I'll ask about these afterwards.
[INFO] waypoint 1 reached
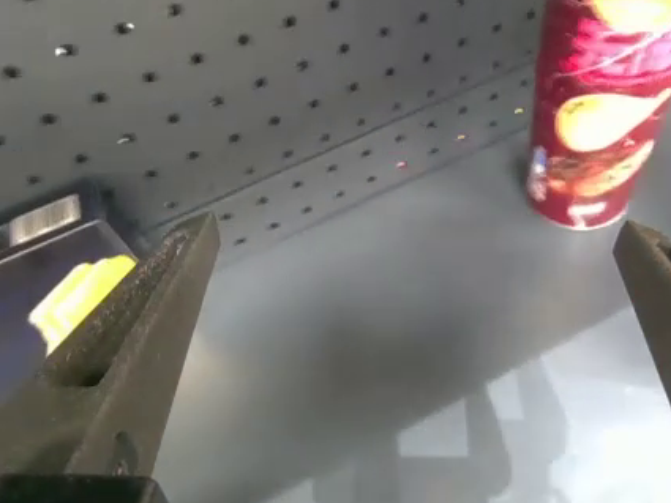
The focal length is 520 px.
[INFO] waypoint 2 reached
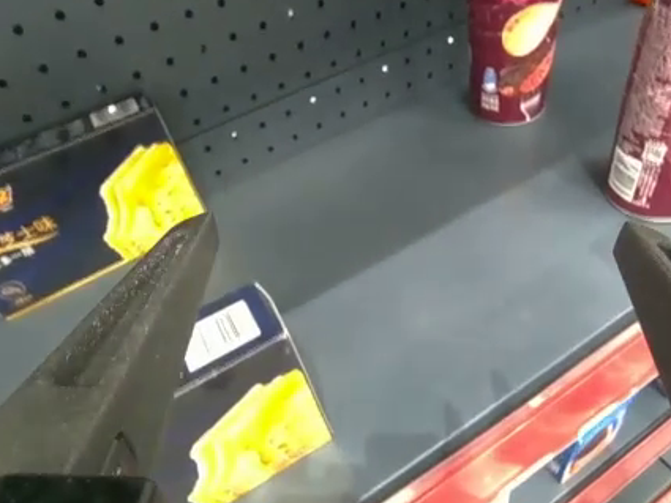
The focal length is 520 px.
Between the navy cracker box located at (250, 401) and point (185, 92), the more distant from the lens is point (185, 92).
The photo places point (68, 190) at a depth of 34.8 cm.
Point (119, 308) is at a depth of 9.4 cm.
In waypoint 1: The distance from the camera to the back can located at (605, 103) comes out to 24.5 cm.
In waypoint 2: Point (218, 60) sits 38.8 cm from the camera.
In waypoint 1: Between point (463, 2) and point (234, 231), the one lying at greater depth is point (234, 231).
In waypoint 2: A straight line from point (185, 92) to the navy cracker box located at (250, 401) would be 26.1 cm long.
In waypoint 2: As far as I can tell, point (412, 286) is 34.7 cm from the camera.
